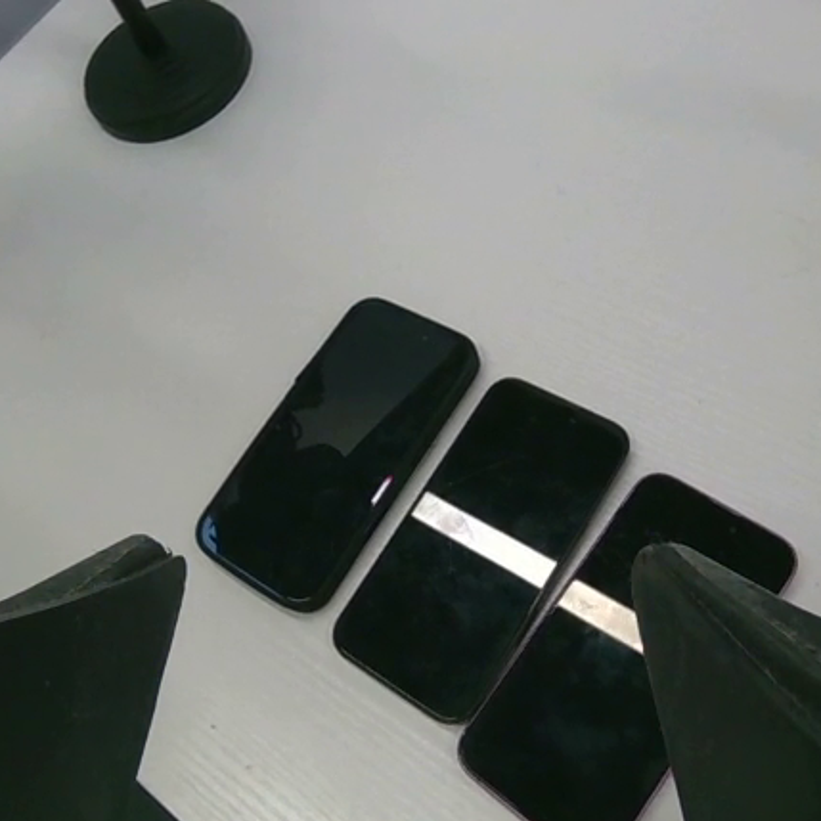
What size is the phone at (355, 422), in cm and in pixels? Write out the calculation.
Physical size ~ 15.1 cm
Edges: (248, 582), (425, 318)
Size in pixels = sqrt((425 - 248)**2 + (582 - 318)**2) = 318 px
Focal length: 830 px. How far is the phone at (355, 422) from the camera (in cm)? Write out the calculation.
Depth = focal length * physical size / size in pixels = 830 * 15.1 / 318 = 39.4 cm
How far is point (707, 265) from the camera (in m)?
0.39
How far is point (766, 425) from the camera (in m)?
0.35
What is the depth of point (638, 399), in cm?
37.2
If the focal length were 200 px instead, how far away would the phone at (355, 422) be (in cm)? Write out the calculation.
Depth = focal length * physical size / size in pixels = 200 * 15.1 / 318 = 9.5 cm
